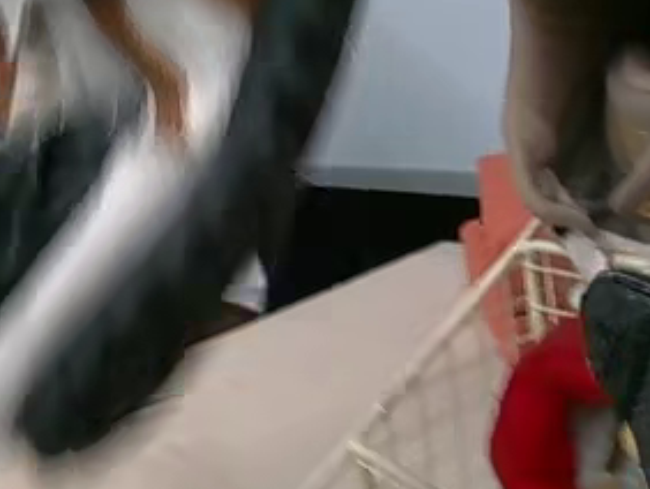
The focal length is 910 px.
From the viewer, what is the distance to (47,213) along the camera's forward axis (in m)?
0.17

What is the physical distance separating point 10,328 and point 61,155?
0.04 meters

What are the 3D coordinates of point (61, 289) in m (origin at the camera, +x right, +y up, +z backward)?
(-0.046, -0.008, -0.152)

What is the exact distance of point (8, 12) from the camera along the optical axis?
15.9 cm

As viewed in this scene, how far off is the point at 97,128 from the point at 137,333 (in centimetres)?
4.4

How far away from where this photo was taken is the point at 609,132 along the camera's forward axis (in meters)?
0.25

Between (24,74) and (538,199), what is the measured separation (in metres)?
0.14

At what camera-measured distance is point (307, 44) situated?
140mm

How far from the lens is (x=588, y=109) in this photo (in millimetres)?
260

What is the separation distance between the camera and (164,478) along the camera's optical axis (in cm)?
51.1

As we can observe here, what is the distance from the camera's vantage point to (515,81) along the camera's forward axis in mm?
258

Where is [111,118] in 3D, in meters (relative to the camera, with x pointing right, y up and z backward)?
(-0.041, 0.024, -0.167)

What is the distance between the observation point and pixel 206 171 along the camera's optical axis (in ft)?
0.48

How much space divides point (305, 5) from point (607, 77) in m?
0.14

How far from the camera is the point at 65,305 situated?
0.494 ft

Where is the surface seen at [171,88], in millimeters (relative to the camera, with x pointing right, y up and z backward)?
(-27, 27, -156)

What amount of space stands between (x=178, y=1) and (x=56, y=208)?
1.81 inches

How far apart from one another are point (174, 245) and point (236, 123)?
0.073 ft
